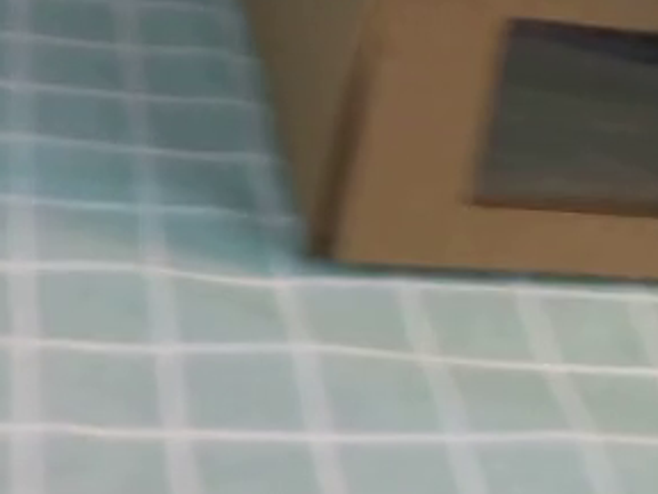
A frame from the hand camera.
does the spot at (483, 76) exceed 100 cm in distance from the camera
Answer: No.
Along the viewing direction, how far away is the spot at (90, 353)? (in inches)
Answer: About 17.9 in.
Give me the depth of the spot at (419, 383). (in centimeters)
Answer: About 47.5 cm.
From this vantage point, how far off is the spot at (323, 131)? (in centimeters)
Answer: About 49.8 cm.
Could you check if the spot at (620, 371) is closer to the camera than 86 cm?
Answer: Yes.
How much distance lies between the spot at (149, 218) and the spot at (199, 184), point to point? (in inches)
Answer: About 1.2 in.
